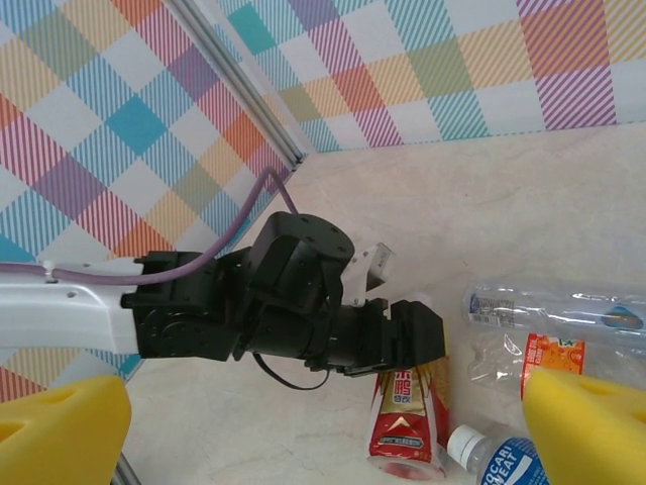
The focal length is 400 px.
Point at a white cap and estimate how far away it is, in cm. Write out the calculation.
Pixel: (465, 437)
Opposite edges: (454, 459), (472, 428)
Span in pixels = sqrt((472 - 454)^2 + (459 - 428)^2) = 36 px
True span ≈ 2.9 cm
Depth = focal length * true span / span in pixels = 400 * 2.9 / 36 = 32.2 cm
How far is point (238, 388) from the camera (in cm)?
56.7
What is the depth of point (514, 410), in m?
0.358
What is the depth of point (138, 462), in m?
0.576
